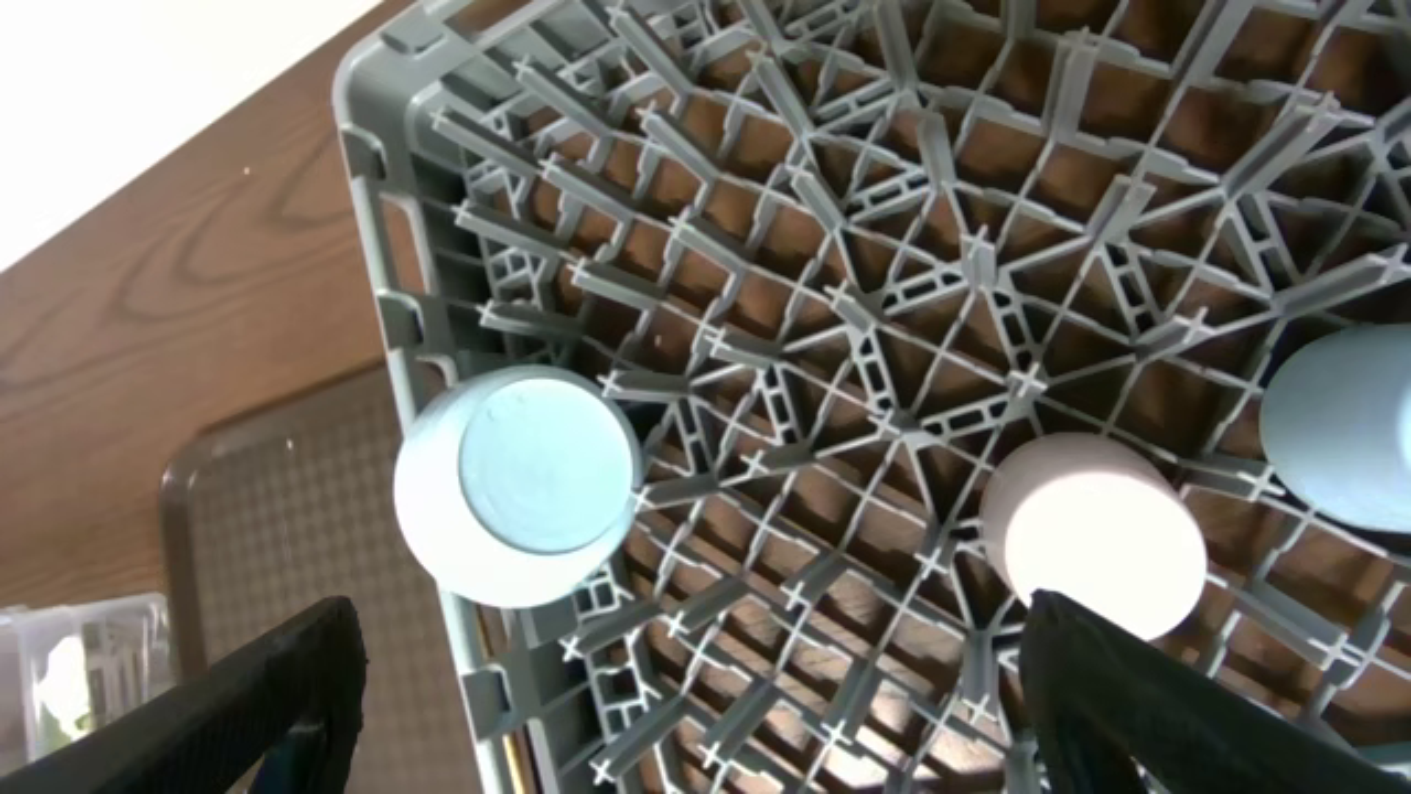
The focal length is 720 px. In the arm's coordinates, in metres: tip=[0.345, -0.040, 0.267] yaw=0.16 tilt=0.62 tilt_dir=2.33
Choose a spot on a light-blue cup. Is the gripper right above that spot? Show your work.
Light-blue cup: at (1334, 415)
Spot straight below the gripper: (912, 505)
Offset right in the image ≈ 0.141 m
Offset up in the image ≈ 0.038 m
Image right, in the arm's axes = (cos(yaw), sin(yaw)) = (cos(0.16), sin(0.16)) = (0.987, 0.159)
Image up, in the arm's axes = (-sin(yaw), cos(yaw)) = (-0.159, 0.987)
Move = offset right × image right + offset up × image up = 0.141 × (0.987, 0.159) + 0.038 × (-0.159, 0.987) = (0.133, 0.060) m
New position = tip + move = (0.345, -0.040) + (0.133, 0.060) = (0.478, 0.020) m
Distance to move = √(0.133² + 0.060²) = 0.146 m
Lined up (within 0.02 m)? 0.146 ≥ 0.02, so no
